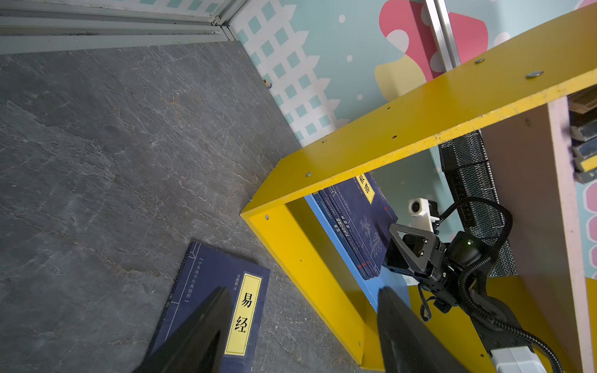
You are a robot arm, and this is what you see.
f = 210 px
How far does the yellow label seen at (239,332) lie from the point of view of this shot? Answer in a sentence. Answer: It's 28.7 centimetres away.
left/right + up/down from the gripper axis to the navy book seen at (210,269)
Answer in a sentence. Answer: The sideways and vertical offset from the gripper's axis to the navy book seen at (210,269) is 12.3 centimetres left and 14.1 centimetres down.
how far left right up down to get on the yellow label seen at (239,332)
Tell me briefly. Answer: 8.5 centimetres left and 21.6 centimetres down, then it's aligned.
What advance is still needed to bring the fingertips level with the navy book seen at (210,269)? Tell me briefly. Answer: Close to 14.3 centimetres.
